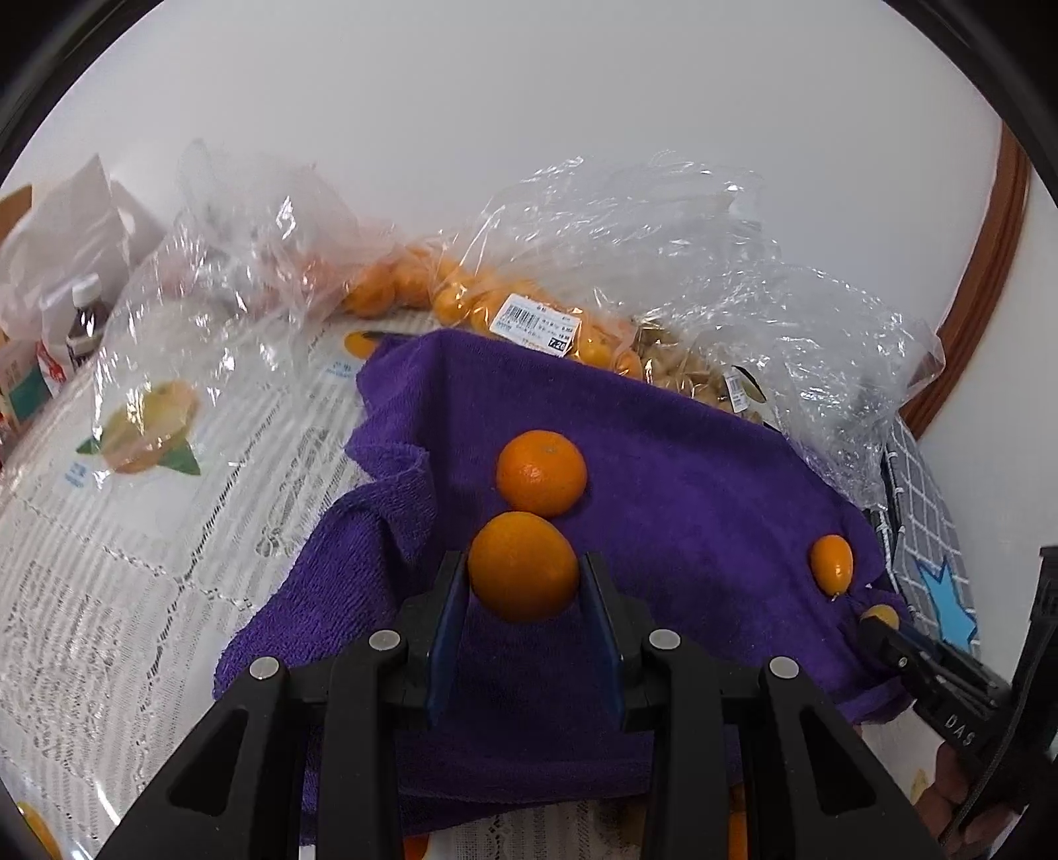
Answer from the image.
(1) For my lab report, what is the width of the small orange at pixel (523,571)? Tell me briefly.
Solution: Something like 3.3 cm.
(2) what depth is the round glossy orange citrus fruit at pixel (832,554) at
Tell me briefly.
Solution: Roughly 20.1 cm.
(3) Quick one: the small orange at pixel (523,571) or the purple terry towel, which is farther out from the camera? Answer in a sentence.
Solution: The purple terry towel is more distant.
